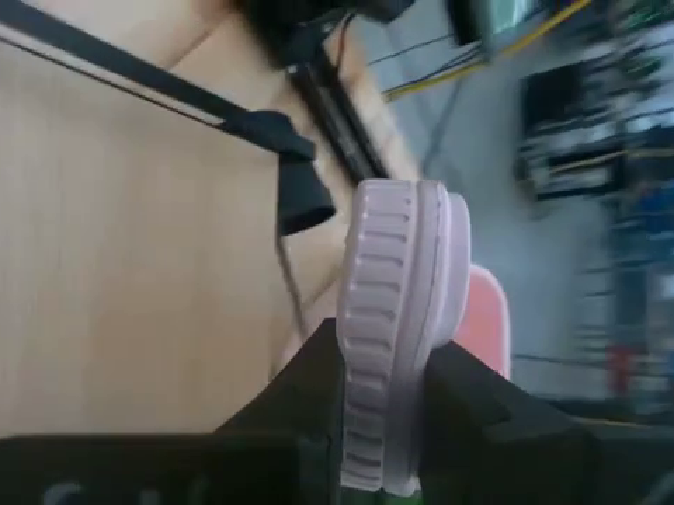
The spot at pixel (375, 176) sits 27.4 inches from the camera.
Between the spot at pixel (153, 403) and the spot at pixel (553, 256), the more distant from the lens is the spot at pixel (553, 256).
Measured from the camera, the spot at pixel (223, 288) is 10.5 inches away.
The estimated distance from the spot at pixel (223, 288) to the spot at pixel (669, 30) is 229.8 inches.
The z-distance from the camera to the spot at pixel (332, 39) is 24.6 inches.
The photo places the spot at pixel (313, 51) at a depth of 22.0 inches.
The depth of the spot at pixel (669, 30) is 177.4 inches.
